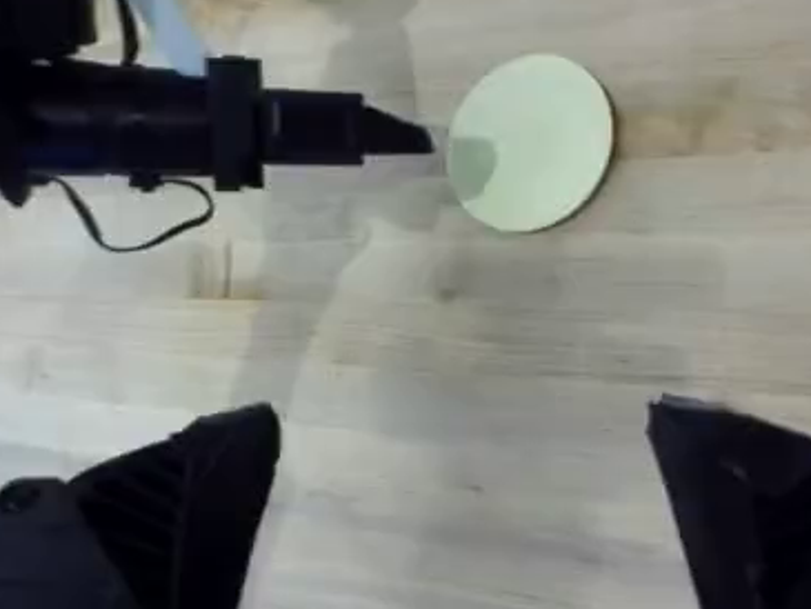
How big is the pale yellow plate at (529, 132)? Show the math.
Physical span ≈ 11.4 cm
Edges: (529, 56), (529, 230)
Apparent span = 230 − 56 = 174 px
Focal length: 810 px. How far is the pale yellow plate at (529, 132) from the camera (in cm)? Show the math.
Depth = focal length × physical span / apparent span = 810 × 11.4 / 174 = 53.1 cm
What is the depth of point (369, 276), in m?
0.581
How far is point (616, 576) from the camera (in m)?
0.483
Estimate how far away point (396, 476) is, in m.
0.560
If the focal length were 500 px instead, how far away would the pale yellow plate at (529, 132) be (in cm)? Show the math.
Depth = focal length × physical span / apparent span = 500 × 11.4 / 174 = 32.8 cm
